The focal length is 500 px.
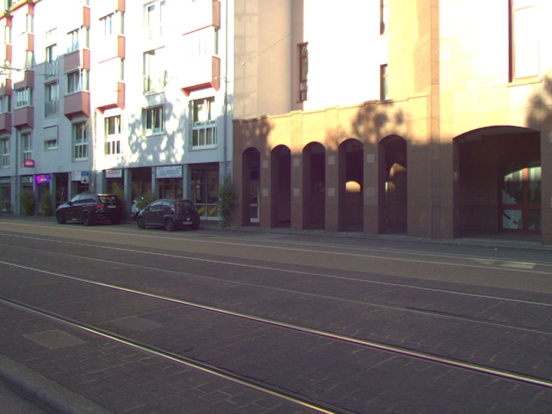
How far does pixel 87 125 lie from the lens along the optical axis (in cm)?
3259

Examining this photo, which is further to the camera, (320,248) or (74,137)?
(74,137)

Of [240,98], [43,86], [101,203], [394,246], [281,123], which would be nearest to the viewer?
[394,246]

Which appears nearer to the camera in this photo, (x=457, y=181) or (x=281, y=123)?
(x=457, y=181)

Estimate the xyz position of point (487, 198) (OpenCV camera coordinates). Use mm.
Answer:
(7948, -292, 18839)

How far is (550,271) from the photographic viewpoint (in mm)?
9361

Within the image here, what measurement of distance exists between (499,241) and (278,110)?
34.4 feet

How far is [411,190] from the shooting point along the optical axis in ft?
68.4

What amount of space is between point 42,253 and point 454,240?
11.9m

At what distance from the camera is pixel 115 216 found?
28.5 m

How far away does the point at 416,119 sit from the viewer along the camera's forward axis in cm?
1737

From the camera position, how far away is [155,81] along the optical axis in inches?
1103

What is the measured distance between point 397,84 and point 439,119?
12.9 feet

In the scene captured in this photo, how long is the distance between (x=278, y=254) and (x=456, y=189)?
7910 mm

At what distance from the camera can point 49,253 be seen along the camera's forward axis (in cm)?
1104

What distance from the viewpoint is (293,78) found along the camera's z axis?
26640 mm

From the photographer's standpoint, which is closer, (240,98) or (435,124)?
(435,124)

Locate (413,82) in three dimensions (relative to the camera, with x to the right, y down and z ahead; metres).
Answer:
(5.12, -4.49, 18.52)

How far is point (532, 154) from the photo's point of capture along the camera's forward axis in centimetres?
1797

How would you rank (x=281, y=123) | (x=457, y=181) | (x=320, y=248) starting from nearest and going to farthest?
(x=320, y=248), (x=457, y=181), (x=281, y=123)

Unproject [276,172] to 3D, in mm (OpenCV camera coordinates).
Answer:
(43, -1524, 22373)

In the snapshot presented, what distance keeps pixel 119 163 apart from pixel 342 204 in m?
16.0

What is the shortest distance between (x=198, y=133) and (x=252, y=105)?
415 centimetres
